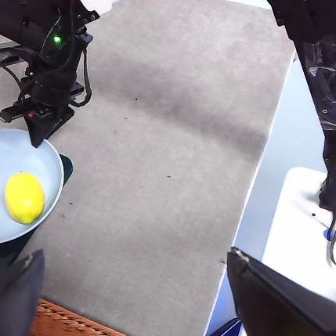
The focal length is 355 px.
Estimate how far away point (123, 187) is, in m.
0.582
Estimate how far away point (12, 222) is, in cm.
54.7
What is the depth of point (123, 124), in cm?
65.4
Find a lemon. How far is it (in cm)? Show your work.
Pixel: (25, 197)
Edges: (24, 172), (24, 224)
Apparent size = 224 - 172 = 52 px
True size ~ 7.7 cm
Depth = focal length * true size / apparent size = 355 * 7.7 / 52 = 52.6 cm
